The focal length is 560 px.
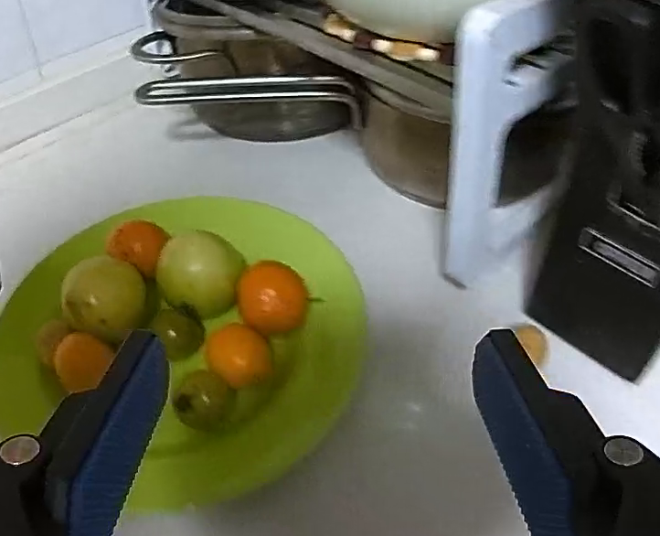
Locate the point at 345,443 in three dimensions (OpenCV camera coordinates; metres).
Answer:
(0.008, 0.086, 0.268)

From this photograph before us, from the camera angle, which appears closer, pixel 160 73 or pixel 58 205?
pixel 58 205

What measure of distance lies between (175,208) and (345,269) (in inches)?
5.20

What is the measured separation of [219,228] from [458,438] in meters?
0.201

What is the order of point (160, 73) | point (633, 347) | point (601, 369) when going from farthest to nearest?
point (160, 73) > point (601, 369) > point (633, 347)

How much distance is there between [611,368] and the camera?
278mm

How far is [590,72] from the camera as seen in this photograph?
0.642ft

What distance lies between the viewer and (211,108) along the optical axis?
17.89 inches

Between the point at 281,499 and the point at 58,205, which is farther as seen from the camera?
the point at 58,205

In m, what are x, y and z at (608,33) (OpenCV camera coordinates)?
(0.101, -0.080, 0.171)

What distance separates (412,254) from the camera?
35.8cm

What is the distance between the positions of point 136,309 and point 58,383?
0.065 metres

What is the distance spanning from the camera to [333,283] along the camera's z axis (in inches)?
12.54

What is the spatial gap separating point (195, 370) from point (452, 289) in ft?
0.516

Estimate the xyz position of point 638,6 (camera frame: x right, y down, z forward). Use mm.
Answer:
(105, -84, 154)

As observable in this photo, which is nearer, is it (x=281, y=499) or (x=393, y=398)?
(x=281, y=499)

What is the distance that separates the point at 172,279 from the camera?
303 mm

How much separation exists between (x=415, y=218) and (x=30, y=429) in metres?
0.275

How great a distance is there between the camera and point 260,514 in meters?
0.243

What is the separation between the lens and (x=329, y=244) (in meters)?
0.336

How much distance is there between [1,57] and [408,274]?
0.427 m

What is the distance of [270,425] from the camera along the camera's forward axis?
0.263 meters

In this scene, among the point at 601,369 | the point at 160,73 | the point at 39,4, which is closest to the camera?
the point at 601,369
